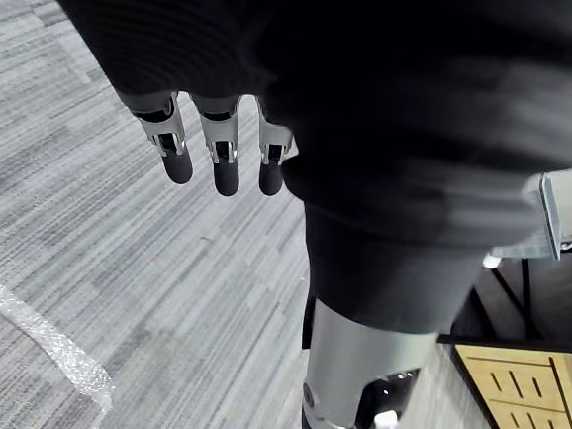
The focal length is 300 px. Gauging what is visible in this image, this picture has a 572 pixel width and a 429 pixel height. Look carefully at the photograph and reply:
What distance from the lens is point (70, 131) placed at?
1.934 feet

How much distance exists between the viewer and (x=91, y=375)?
1.662 feet

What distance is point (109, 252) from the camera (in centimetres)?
57.0

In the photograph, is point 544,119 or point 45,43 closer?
point 544,119

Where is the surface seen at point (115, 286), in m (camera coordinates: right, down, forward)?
(-0.325, 0.138, 0.562)

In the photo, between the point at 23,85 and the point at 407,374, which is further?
the point at 23,85

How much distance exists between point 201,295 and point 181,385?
0.183 m

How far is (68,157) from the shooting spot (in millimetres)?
572

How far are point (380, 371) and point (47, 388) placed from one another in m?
0.618

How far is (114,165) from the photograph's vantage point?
2.044 ft

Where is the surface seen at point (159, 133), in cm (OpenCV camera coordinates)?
(-6.0, -3.8, 14.3)

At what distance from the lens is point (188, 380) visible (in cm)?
60.6

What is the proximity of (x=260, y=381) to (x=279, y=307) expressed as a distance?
18.5cm

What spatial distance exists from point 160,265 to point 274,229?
1.081ft

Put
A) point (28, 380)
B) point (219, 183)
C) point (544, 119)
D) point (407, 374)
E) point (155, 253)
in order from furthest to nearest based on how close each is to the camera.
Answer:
1. point (155, 253)
2. point (28, 380)
3. point (219, 183)
4. point (407, 374)
5. point (544, 119)

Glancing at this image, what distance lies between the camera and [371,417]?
3.31 inches

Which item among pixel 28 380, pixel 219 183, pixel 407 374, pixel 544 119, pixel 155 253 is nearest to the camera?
pixel 544 119

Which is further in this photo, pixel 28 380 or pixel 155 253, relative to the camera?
pixel 155 253

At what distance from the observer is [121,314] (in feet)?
1.830

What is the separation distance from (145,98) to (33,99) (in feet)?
2.092

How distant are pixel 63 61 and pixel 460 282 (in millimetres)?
795

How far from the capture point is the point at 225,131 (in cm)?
15.5

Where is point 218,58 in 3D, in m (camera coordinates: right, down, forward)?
(-0.016, -0.035, 0.071)
